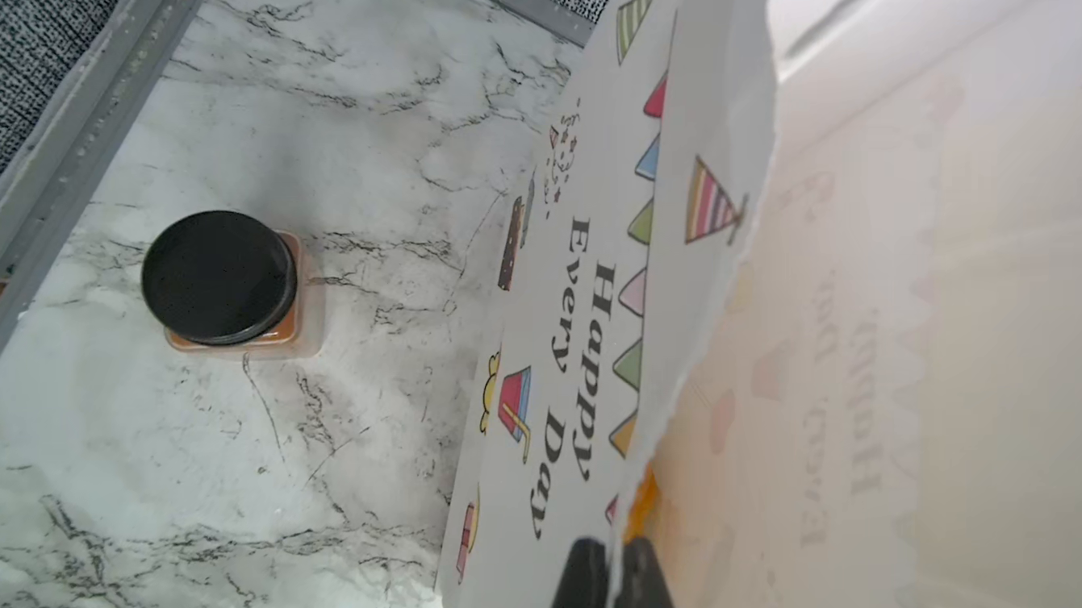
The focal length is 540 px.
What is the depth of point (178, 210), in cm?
27.1
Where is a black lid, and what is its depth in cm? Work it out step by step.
Position in the image: (221, 282)
Edge pixels: (219, 210), (219, 345)
Size in pixels = 345 - 210 = 135 px
Physical size ≈ 4.3 cm
Distance = focal length * physical size / size in pixels = 540 * 4.3 / 135 = 17.2 cm
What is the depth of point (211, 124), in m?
0.28
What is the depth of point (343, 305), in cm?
28.9
